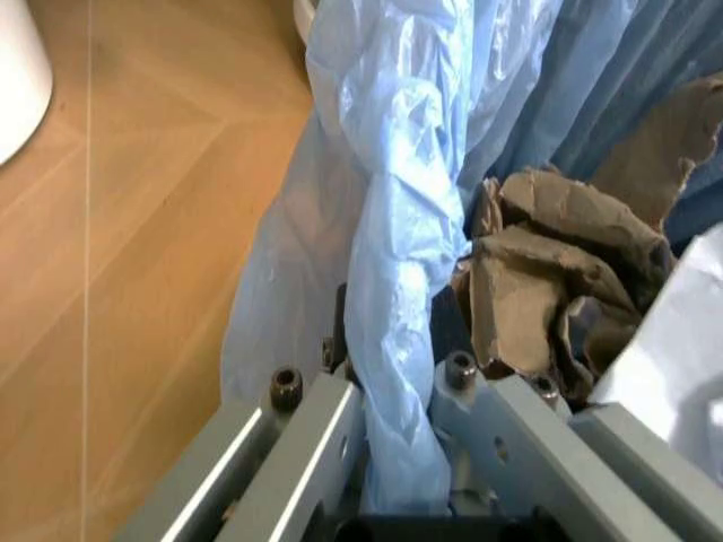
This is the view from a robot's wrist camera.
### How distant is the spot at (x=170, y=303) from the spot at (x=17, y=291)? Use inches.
6.7 inches

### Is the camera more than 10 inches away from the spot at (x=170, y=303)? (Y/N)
Y

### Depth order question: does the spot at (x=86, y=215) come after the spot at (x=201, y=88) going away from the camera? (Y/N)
N

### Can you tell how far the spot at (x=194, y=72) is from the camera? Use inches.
25.2 inches

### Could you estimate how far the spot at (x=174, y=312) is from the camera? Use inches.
18.2 inches

